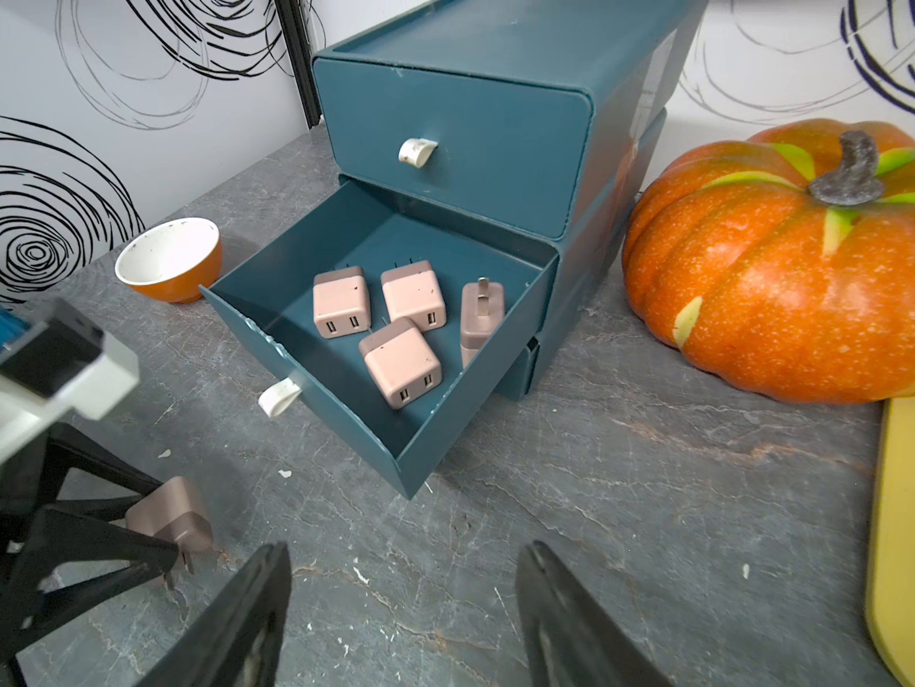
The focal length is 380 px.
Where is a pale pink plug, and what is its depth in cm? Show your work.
Location: (404, 366)
Endpoints: (381, 329), (421, 395)
Size in pixels = sqrt((421 - 381)^2 + (395 - 329)^2) = 77 px
Real size: about 4.9 cm
Distance from the camera = focal length * real size / size in pixels = 380 * 4.9 / 77 = 24.2 cm
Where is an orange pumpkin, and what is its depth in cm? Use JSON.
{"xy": [792, 249], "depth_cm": 23.7}
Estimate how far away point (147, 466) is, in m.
0.335
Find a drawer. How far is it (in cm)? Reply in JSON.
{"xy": [510, 132], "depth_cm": 19.6}
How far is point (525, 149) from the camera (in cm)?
19.7
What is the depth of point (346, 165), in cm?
29.5
